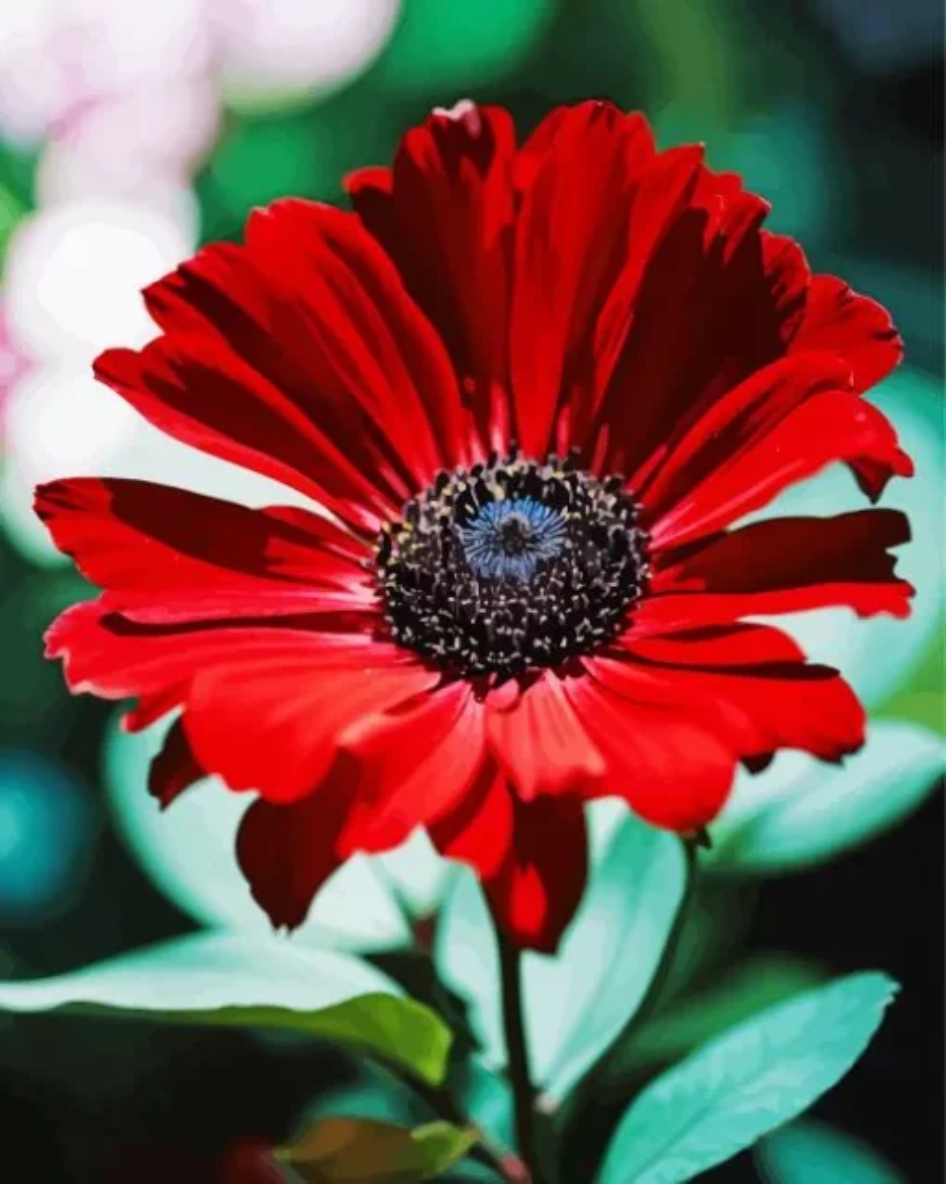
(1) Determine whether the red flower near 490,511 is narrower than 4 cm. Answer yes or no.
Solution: No.
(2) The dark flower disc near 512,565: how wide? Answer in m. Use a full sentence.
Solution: From the image, the width of the dark flower disc near 512,565 is estimated at 0.023 m.
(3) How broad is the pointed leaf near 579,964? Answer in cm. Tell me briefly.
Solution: For the pointed leaf near 579,964, the width is 2.0 cm.
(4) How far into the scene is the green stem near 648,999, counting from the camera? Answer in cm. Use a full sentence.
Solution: The green stem near 648,999 is at a depth of 23.7 cm.
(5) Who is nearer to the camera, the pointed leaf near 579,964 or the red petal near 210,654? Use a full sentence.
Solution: In the comparison between the pointed leaf near 579,964 and the red petal near 210,654, the closer to the camera is the red petal.
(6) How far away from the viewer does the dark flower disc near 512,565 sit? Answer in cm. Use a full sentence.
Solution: From where the picture was taken, the dark flower disc near 512,565 is about 23.5 cm away.
